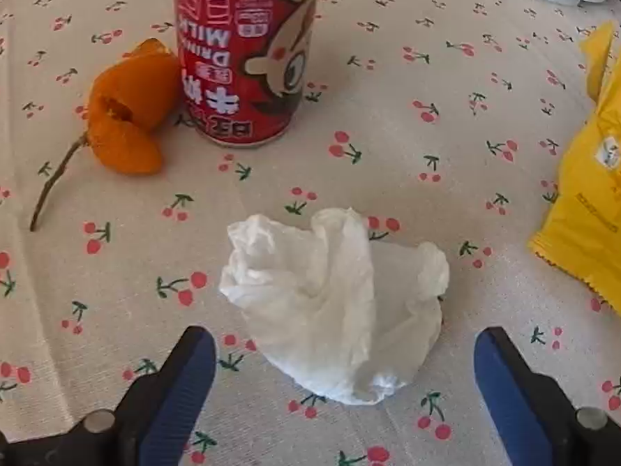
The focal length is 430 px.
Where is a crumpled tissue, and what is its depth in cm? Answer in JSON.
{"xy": [335, 302], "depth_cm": 12.9}
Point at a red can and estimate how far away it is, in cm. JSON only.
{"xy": [248, 30], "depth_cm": 12.1}
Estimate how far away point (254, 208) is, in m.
0.159
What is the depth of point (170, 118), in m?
0.172
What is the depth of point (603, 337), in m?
0.151
